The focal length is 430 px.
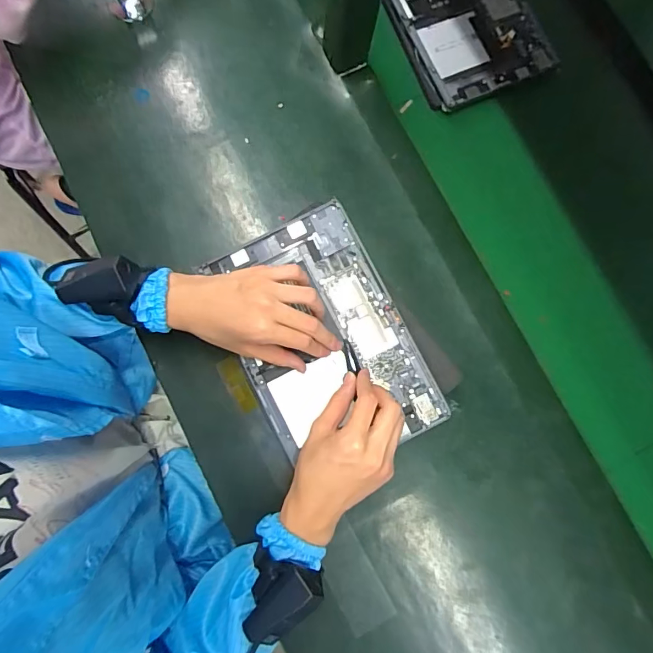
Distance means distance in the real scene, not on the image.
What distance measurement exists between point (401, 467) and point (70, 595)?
31.5 cm

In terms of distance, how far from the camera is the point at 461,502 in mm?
458

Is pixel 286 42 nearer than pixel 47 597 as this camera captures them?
No

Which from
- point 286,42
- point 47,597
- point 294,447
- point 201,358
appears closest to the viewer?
point 47,597

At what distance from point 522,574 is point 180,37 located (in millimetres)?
758

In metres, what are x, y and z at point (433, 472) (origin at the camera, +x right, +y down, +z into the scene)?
(0.117, 0.159, 0.463)

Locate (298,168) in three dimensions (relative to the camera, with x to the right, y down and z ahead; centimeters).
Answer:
(-3.4, -18.8, 51.7)

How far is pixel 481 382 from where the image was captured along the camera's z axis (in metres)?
0.477

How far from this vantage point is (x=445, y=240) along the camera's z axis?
1.647 ft

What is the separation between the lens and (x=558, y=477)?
0.463 m

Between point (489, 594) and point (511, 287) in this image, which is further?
point (511, 287)

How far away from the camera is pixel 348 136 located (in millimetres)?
525

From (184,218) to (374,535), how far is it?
42.0cm

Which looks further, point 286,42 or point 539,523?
point 286,42

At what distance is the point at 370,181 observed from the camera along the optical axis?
51.4cm

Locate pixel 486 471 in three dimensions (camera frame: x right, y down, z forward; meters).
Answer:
(0.174, 0.158, 0.462)

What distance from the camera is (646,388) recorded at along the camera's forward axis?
515mm

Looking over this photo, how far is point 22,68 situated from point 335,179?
1.386ft

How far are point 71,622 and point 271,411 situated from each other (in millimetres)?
224

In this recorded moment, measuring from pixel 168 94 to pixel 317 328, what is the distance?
0.370m

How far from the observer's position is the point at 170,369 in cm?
47.9

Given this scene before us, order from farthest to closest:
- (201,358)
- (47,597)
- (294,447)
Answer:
(201,358) → (294,447) → (47,597)

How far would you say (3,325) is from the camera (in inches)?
13.08
